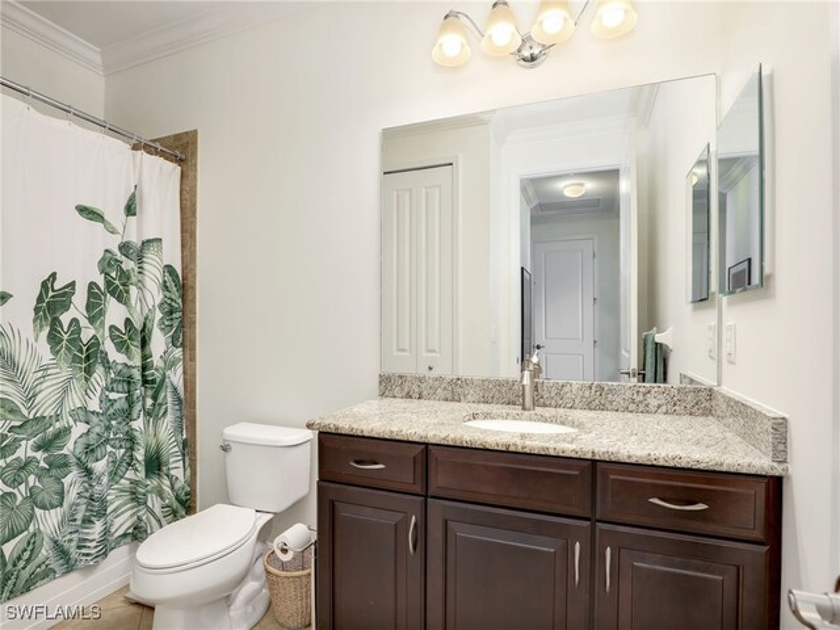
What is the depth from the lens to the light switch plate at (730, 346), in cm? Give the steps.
Opposite edges: (729, 322), (729, 364)
Actual span across the line of sight ≈ 12.9 cm
Apparent span = 364 - 322 = 42 px
Focal length ≈ 460 px
Depth = focal length · actual span / apparent span = 460 · 12.9 / 42 = 141.3 cm
